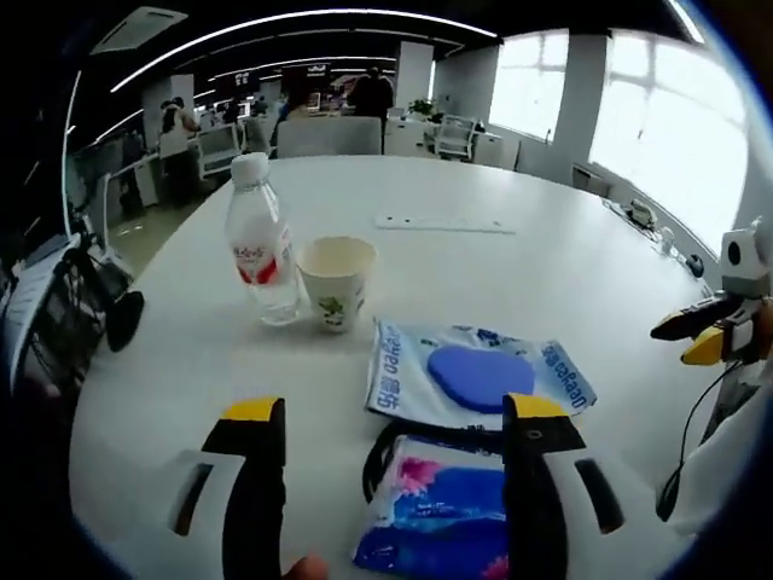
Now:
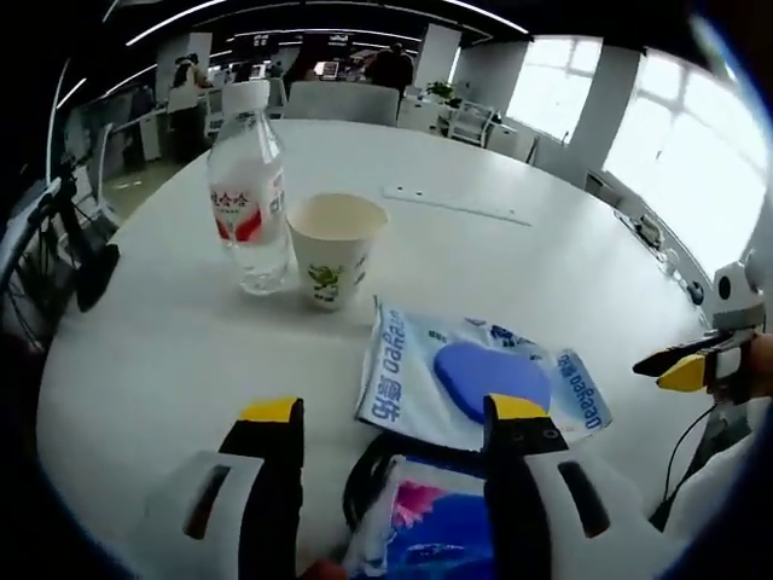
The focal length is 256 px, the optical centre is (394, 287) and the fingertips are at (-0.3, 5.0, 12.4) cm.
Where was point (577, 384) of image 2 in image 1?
[561, 370]
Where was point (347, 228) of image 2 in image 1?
[345, 266]
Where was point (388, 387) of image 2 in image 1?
[389, 384]
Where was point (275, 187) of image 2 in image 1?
[284, 240]
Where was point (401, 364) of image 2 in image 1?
[399, 366]
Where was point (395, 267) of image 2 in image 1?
[391, 290]
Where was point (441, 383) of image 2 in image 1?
[433, 379]
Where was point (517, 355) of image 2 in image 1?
[503, 352]
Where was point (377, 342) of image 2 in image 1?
[378, 352]
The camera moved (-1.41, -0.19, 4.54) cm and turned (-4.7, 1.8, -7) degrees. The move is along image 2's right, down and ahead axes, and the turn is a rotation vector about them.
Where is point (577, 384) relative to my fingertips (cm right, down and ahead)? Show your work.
Same point in image 1: (561, 370)
Lens distortion: too large to triangulate
Depth ≈ 17.6 cm
Right of the camera ≈ 16.8 cm
Down from the camera ≈ 8.9 cm
From the fingertips = (right, down, depth) - fingertips = (16.8, 8.9, 17.6) - (-0.3, 5.0, 12.4) = (17.1, 3.9, 5.2) cm
Between the fingers? no
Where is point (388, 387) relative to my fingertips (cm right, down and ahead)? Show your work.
Same point in image 1: (389, 384)
Lens distortion: small
With the camera's turn undone = (389, 384) rotated by (4.7, -1.8, 7) degrees = (371, 359)
Disparity in y = 359 - 387 = -28 px
Pixels from centre = 359 - 287 = 72 px
Depth = (focal length * move down - pixels from centre * move ahead) / disparity = (256 * (-0.19) - 72 * 4.54) / (-28) = (-48.64 - 326.88) / (-28) = -375.52 / (-28) = 13.4 cm
Right of the camera ≈ -0.3 cm
Down from the camera ≈ 5.5 cm
From the fingertips = (right, down, depth) - fingertips = (-0.3, 5.5, 13.4) - (-0.3, 5.0, 12.4) = (0.0, 0.5, 1.0) cm
Between the fingers? maybe
